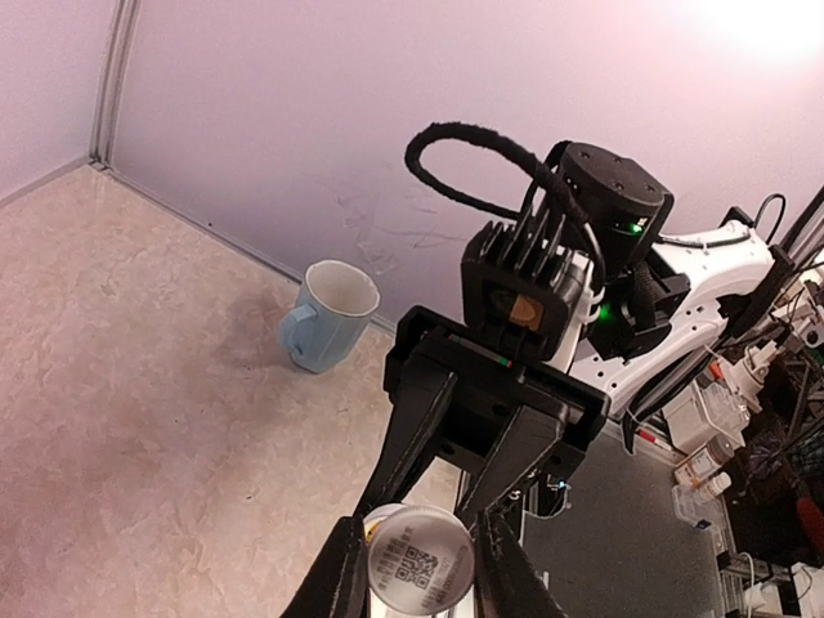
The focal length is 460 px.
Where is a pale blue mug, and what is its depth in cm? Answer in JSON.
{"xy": [322, 316], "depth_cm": 44.2}
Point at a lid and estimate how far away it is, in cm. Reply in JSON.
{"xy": [421, 554], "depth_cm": 8.8}
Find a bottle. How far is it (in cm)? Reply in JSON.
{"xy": [699, 466], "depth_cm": 63.7}
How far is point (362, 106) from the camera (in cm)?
54.0
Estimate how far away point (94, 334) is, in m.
0.401
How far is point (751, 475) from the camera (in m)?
2.353
